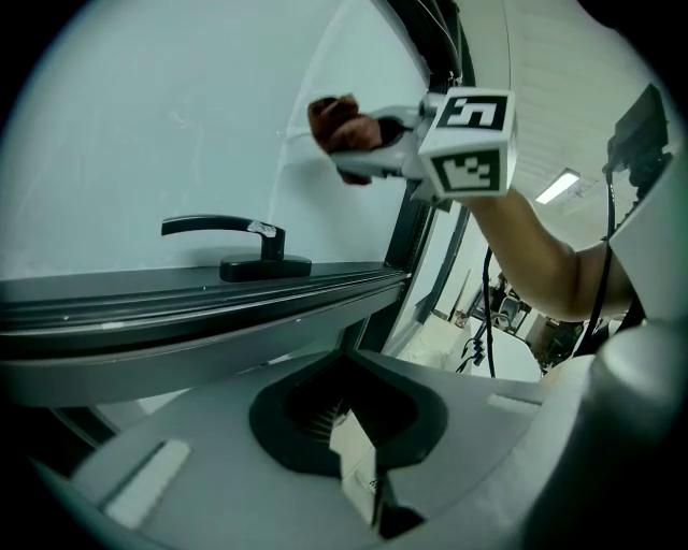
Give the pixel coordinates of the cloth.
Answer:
(339,122)

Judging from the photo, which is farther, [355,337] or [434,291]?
[434,291]

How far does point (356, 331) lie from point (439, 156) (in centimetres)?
65.0

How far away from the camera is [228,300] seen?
136 mm

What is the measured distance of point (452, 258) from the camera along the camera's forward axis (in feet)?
5.94

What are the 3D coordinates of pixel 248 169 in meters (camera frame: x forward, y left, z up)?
(0.161, 0.117, 0.128)

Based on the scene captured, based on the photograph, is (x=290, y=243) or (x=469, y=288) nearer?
(x=290, y=243)

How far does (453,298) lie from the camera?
8.628ft

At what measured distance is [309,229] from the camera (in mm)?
263

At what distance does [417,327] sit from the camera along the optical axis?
2019 millimetres

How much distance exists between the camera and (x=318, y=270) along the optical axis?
26.5 cm

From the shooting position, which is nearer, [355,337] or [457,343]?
[355,337]

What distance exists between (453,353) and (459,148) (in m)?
1.94

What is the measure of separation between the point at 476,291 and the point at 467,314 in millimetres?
454

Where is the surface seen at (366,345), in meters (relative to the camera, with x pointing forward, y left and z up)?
(0.648, -0.089, -0.303)

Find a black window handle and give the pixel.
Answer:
(215, 223)

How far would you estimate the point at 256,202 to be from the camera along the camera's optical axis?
0.19m

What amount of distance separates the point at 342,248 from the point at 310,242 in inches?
3.46

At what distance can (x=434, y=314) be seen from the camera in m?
2.70
